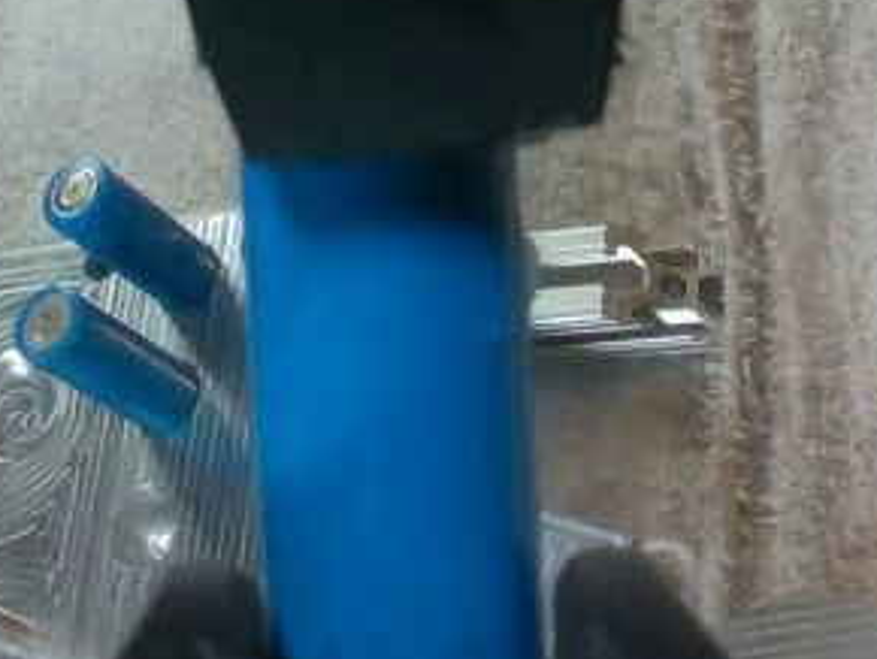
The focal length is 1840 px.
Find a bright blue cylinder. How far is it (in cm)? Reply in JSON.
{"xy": [385, 264], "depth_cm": 10.8}
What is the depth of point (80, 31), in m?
0.586
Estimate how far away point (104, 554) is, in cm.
41.6
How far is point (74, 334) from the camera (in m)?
0.391
